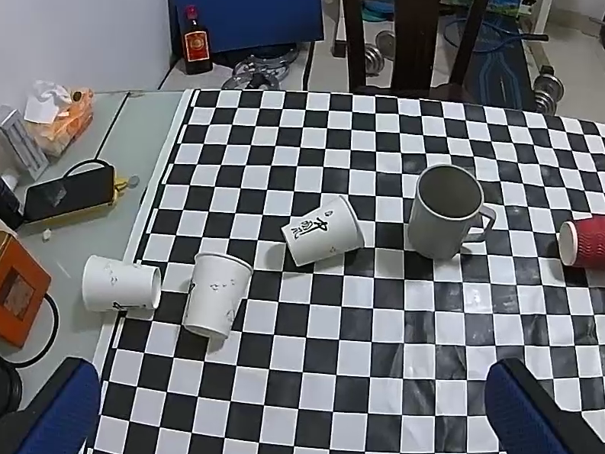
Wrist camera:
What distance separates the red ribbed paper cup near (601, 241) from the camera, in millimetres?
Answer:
About 514 mm
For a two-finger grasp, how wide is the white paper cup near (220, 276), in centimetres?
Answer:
About 6.2 cm
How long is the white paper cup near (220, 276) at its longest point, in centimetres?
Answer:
About 9.7 cm
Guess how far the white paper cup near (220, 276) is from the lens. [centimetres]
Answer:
About 52.5 cm
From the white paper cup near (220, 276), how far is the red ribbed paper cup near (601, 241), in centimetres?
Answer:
About 48.7 cm
